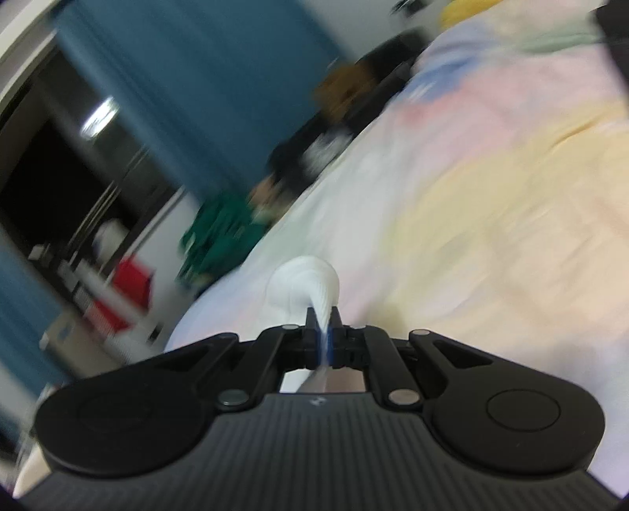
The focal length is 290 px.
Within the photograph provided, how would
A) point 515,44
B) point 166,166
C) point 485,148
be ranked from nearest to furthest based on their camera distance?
point 485,148 < point 515,44 < point 166,166

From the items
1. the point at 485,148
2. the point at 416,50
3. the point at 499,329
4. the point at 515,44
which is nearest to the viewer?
the point at 499,329

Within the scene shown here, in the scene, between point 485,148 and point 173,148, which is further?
point 173,148

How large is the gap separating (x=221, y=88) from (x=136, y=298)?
3.837 ft

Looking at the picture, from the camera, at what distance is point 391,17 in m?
1.096

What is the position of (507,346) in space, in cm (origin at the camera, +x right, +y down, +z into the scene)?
(12.2, 6.5, 15.7)

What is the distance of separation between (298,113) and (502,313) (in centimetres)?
162.7

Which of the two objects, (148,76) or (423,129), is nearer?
(423,129)

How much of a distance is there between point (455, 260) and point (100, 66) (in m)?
1.877

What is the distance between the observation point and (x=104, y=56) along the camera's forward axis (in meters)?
1.044

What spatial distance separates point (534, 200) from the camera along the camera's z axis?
0.718ft

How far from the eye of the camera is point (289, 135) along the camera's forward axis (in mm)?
1570

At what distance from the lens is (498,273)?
0.661ft

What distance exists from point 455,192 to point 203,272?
3.485 ft

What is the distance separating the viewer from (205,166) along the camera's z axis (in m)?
1.440

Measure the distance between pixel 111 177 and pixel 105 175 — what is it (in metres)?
0.042

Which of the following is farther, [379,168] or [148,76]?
[148,76]

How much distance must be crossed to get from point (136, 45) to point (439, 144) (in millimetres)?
1732

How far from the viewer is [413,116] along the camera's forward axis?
476mm

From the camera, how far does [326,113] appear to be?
1.476 metres

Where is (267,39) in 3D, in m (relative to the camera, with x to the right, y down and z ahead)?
(-0.320, -1.214, 1.395)

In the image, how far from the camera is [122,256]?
4.637 ft

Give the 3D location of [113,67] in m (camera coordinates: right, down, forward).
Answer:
(-1.156, -0.997, 1.090)
